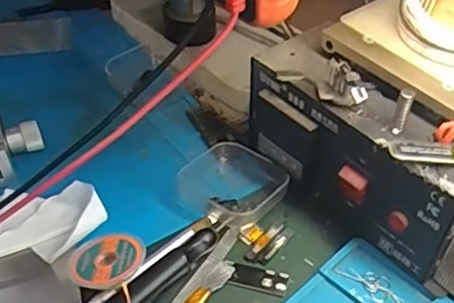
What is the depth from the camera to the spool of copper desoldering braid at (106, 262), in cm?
33.8
